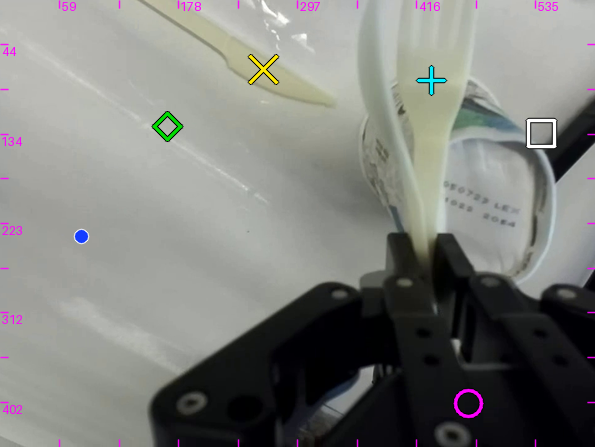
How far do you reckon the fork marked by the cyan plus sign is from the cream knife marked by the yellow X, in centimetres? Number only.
14.4
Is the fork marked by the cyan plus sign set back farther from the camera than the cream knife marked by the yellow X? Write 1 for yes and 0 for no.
0
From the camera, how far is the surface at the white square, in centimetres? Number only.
26.0
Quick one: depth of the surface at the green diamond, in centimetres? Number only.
27.8
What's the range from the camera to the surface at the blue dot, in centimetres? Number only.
31.2
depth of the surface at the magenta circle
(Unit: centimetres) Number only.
7.4
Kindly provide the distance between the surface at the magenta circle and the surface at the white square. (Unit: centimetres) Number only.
23.5
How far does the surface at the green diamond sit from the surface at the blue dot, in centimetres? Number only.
9.8
